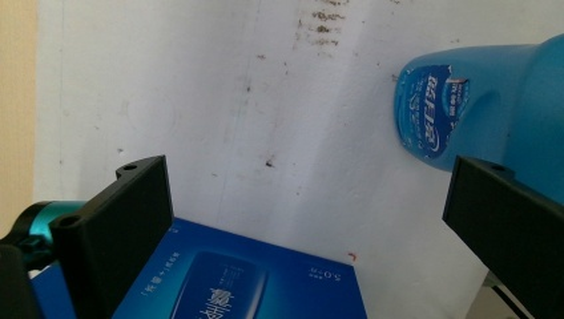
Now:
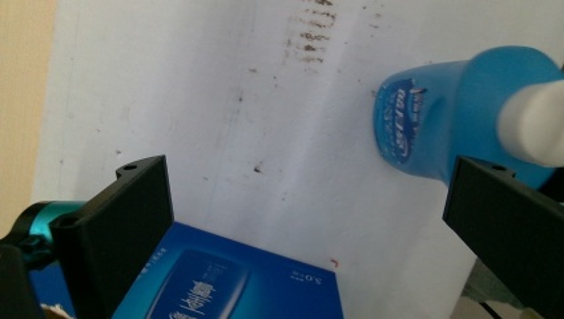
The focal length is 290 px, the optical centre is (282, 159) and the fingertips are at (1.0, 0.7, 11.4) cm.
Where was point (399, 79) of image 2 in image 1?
[429, 64]
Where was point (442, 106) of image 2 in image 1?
[492, 103]
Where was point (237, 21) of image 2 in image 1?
[241, 1]
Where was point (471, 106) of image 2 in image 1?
[542, 107]
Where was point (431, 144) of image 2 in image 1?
[475, 143]
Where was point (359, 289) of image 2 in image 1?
[378, 281]
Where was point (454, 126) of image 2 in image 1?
[514, 129]
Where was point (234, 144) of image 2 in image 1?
[244, 137]
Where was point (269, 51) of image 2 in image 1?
[278, 34]
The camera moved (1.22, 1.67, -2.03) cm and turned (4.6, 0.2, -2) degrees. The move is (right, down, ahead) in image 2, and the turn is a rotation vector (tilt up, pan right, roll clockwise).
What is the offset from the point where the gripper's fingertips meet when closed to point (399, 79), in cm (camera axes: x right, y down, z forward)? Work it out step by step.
In image 1: (429, 64)
Lens distortion: small
Corrected for the turn = (429, 64) rotated by (-4.6, -0.2, 2) degrees = (427, 94)
Parallax in x = 427 − 399 = 28 px
Pixels from centre = 427 − 282 = 145 px
Depth = (focal length × move right − pixels from centre × move ahead) / parallax = (290 × 1.22 − 145 × (-2.03)) / 28 = (353.8 − (-294.35)) / 28 = 648.15 / 28 = 23.1 cm
Right of the camera ≈ 9.4 cm
Down from the camera ≈ -6.5 cm
Offset = (right, down, depth) − fingertips = (9.4, -6.5, 23.1) − (1.0, 0.7, 11.4) = (8.4, -7.2, 11.7) cm
Is that point where the fingertips would close? no
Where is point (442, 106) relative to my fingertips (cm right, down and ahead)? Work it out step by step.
In image 1: (492, 103)
Lens distortion: small
Corrected for the turn = (492, 103) rotated by (-4.6, -0.2, 2) degrees = (490, 134)
Parallax in x = 490 − 442 = 48 px
Pixels from centre = 490 − 282 = 208 px
Depth = (focal length × move right − pixels from centre × move ahead) / parallax = (290 × 1.22 − 208 × (-2.03)) / 48 = (353.8 − (-422.24)) / 48 = 776.04 / 48 = 16.2 cm
Right of the camera = (x − centre x) × depth / focal length = (442 − 282) × 16.2 / 290 = 8.9 cm
Down from the camera = (y − centre y) × depth / focal length = (106 − 159) × 16.2 / 290 = -3.0 cm
Offset = (right, down, depth) − fingertips = (8.9, -3.0, 16.2) − (1.0, 0.7, 11.4) = (7.9, -3.7, 4.8) cm
Is that point where the fingertips would close? no
